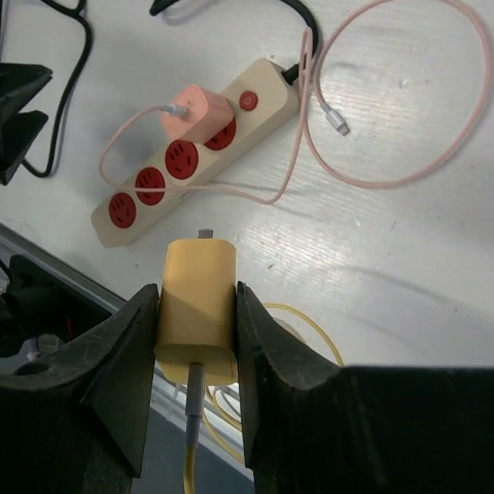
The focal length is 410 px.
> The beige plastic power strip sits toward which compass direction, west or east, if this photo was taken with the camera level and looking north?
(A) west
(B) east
A
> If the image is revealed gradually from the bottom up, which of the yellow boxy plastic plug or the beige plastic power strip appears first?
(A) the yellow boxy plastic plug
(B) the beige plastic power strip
A
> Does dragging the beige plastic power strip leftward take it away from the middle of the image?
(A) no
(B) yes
B
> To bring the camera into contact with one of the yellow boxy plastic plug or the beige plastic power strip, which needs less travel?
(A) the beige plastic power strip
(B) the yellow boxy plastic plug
B
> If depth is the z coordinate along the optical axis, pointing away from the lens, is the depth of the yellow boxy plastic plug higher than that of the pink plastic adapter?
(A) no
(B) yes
A
